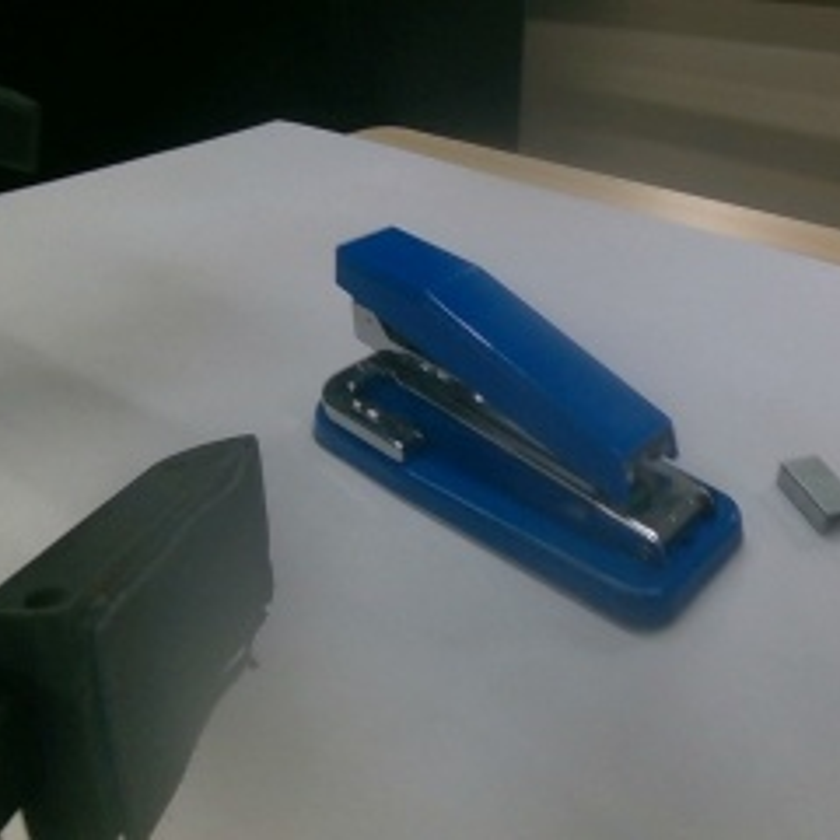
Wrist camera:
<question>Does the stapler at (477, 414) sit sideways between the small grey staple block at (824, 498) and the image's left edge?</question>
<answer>yes</answer>
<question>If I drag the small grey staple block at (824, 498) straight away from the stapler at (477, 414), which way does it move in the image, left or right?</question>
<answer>right</answer>
